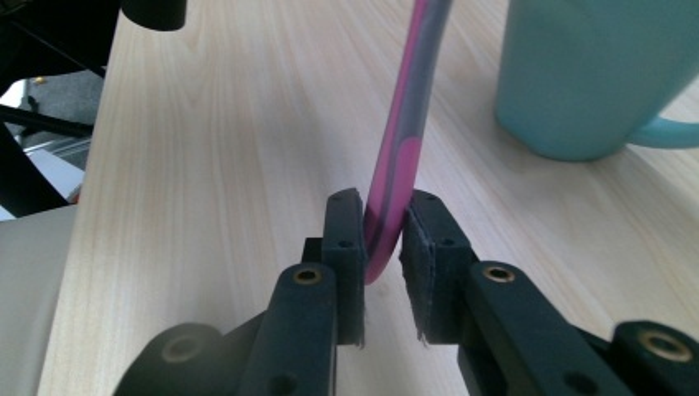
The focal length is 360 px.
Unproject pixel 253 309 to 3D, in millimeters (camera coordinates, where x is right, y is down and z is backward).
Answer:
(-43, 50, -160)

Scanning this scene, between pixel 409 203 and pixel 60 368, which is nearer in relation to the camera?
pixel 409 203

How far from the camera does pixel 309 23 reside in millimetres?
290

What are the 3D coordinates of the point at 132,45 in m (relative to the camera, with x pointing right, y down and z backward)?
(-0.188, -0.132, -0.309)

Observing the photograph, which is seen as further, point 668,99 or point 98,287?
point 98,287

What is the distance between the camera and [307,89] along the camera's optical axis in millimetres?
243

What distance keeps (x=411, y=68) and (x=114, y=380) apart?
0.170 meters

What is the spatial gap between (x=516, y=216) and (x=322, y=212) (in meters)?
0.095

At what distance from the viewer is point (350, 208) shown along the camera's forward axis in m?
0.091

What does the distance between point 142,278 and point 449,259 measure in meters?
0.163

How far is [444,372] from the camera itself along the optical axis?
13.7cm

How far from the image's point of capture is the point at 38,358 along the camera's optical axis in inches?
9.30

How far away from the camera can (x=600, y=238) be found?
0.159m

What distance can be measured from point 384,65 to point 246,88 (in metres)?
0.098

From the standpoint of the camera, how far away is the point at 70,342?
0.163 metres

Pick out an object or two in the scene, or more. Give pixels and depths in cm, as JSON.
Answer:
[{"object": "mug", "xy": [595, 75], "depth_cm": 14.0}, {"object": "toothbrush", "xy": [404, 139], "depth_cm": 8.7}]

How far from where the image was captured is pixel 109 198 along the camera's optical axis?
0.210 m

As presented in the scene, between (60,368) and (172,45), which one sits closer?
(60,368)
